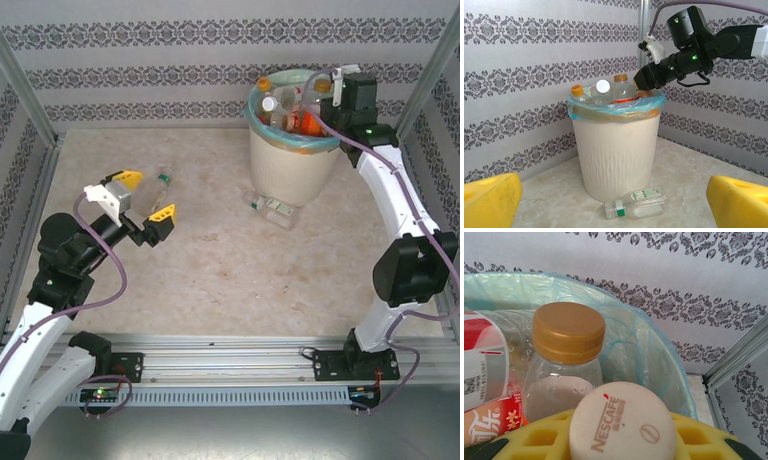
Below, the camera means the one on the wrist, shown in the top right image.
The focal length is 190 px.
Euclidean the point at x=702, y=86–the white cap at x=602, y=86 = 522 mm
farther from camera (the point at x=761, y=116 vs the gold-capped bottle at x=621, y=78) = The point at x=761, y=116
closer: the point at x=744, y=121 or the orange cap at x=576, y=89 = The orange cap at x=576, y=89
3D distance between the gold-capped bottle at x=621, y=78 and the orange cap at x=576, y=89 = 124 mm
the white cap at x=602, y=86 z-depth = 428 mm
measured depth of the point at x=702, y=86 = 768 mm
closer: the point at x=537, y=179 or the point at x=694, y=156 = The point at x=537, y=179
